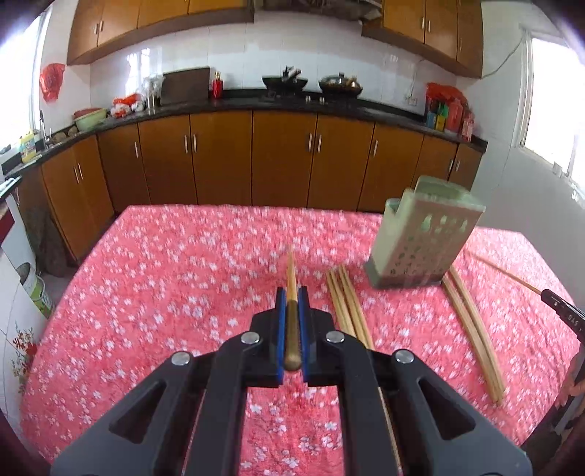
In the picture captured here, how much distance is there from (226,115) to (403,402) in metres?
1.393

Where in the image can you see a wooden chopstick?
[290, 271]

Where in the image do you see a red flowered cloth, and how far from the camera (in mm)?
[165,292], 249 mm

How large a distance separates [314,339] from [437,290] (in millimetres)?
305

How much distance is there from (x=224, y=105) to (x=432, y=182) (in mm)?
1244

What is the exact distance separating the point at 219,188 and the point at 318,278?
1289mm

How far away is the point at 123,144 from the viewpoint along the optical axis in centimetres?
110.1

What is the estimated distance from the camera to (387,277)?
276 mm

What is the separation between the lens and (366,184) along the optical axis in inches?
59.20

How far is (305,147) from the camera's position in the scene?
51.50 inches

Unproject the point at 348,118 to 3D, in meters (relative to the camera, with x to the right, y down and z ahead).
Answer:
(0.348, -0.736, 1.208)

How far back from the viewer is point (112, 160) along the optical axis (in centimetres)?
115.1

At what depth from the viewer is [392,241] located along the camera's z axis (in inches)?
9.73

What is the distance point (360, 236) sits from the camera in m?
0.381

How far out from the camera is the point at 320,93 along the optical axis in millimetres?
1429

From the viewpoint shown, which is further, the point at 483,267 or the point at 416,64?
the point at 416,64

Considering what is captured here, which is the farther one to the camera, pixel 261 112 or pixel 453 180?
pixel 453 180

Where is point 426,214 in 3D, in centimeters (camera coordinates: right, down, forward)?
(14.7, -2.7, 21.3)

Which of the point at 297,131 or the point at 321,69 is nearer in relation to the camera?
the point at 297,131

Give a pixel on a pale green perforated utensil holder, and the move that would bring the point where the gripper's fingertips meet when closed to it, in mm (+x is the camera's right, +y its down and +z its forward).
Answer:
[419, 242], offset (155, -31, 110)
